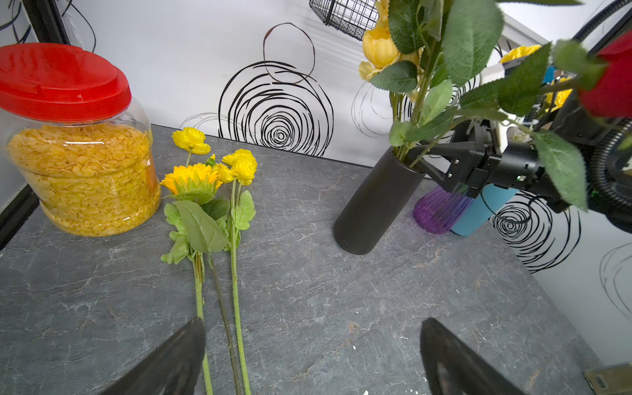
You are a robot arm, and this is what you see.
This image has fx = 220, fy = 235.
Hey, how wide's the black vase at 380,198? Answer: 8.2 cm.
